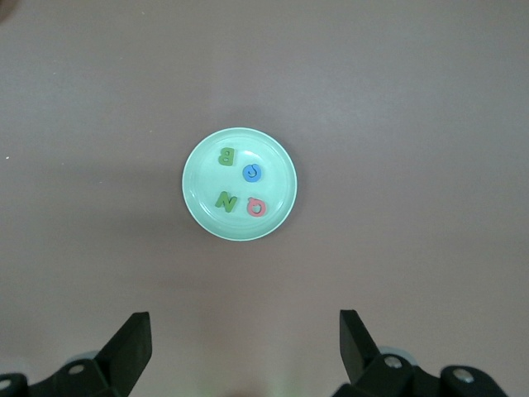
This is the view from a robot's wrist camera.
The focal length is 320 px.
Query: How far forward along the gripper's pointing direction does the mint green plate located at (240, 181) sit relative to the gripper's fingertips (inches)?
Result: About 16.5 in
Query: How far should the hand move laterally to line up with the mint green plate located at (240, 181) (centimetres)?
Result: Left by 3.2 cm
